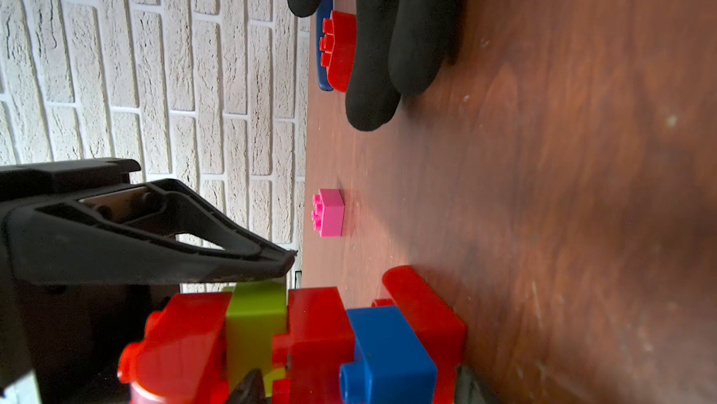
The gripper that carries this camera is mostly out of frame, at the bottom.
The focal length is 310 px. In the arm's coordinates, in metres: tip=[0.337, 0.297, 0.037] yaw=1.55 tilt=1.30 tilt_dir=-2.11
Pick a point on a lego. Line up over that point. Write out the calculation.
Lego: pixel (320, 322)
Where the gripper would land: (365, 387)
Gap right in the picture: about -0.008 m
Gap up in the picture: about 0.018 m
Picture right, in the arm's axes = (cos(yaw), sin(yaw)) = (cos(1.55), sin(1.55)) = (0.021, 1.000)
Picture up, in the arm's axes = (-sin(yaw), cos(yaw)) = (-1.000, 0.021)
Move = gap right * picture right + gap up * picture up = -0.008 * (0.021, 1.000) + 0.018 * (-1.000, 0.021) = (-0.018, -0.008) m
Goal = tip + move = (0.337, 0.297) + (-0.018, -0.008) = (0.319, 0.289) m
Length of the move = sqrt((-0.018)^2 + (-0.008)^2) = 0.01970 m
Lined up before moving (within 0.02 m)? 0.01970 < 0.02, so yes
